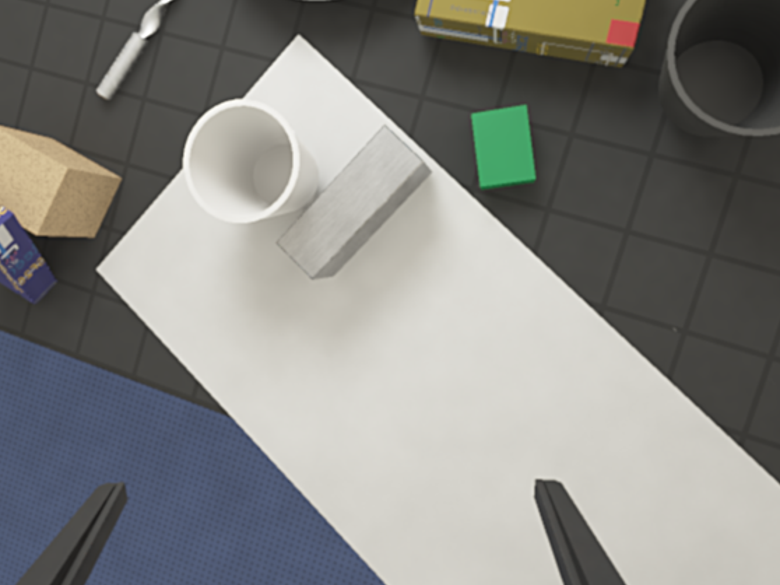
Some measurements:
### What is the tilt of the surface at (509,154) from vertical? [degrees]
90

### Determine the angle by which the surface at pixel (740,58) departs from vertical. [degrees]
89

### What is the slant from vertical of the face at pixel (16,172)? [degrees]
90

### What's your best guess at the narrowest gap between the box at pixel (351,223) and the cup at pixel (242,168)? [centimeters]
0.9

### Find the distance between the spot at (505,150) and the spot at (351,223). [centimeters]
10.3

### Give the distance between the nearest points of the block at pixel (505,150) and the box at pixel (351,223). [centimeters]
2.9

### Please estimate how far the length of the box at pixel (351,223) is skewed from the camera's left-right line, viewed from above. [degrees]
46

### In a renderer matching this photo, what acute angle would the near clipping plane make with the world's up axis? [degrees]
80

